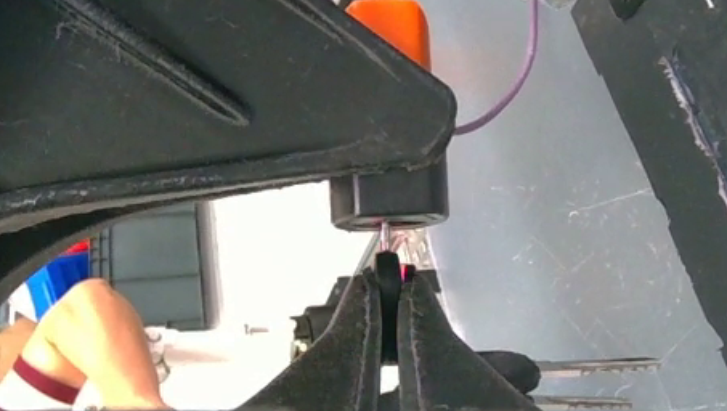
Any idea how far the spot at pixel (474,408) is from the spot at pixel (12,337), in mm?
=> 2255
Need depth of the spot at pixel (299,289) from the camera. Measure in mm.
=> 2349
i need the depth for the spot at pixel (604,45)
Measure in mm.
=> 482
